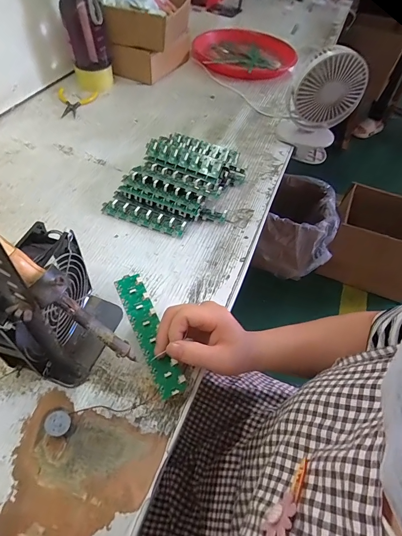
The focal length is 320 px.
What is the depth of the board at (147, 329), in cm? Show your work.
Endpoints: (126, 275), (176, 395)
Real span ≈ 14.1 cm
Apparent span = √((176 − 126)² + (395 − 275)²) = 130 px
Distance = focal length × real span / apparent span = 320 × 14.1 / 130 = 34.7 cm
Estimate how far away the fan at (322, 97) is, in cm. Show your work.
Endpoints: (358, 53), (294, 158)
Real span ≈ 24.7 cm
Apparent span = √((358 − 294)² + (158 − 53)²) = 123 px
Distance = focal length × real span / apparent span = 320 × 24.7 / 123 = 64.3 cm
